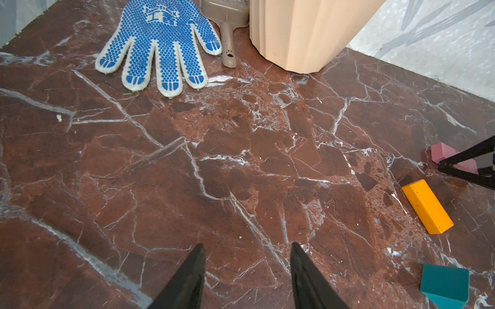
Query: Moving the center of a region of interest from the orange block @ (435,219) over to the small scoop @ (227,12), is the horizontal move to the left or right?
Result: left
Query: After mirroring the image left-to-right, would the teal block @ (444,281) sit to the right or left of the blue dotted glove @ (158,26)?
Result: left
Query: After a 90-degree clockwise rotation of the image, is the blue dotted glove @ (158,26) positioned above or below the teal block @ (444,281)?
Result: above
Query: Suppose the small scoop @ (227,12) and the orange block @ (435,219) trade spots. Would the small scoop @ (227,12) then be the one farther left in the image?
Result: no
